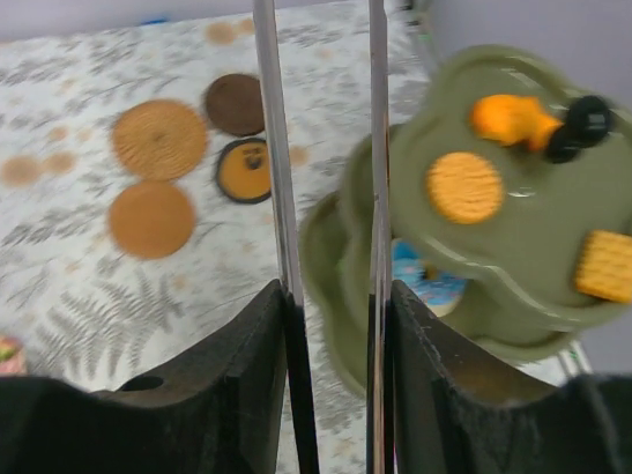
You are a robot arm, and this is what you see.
Do you think the woven coaster @ (160, 138) is too wide for the gripper fingers if they open to 7 centimetres?
yes
Which side of the image should the woven coaster @ (160, 138) move toward to become horizontally centred?
right
What 3D move in camera directions (left/right, up/down, forward/back) takes the smooth round wooden coaster @ (235, 103) to the position of the woven coaster @ (160, 138)?
left 8.0 centimetres; down 4.8 centimetres; back 3.2 centimetres
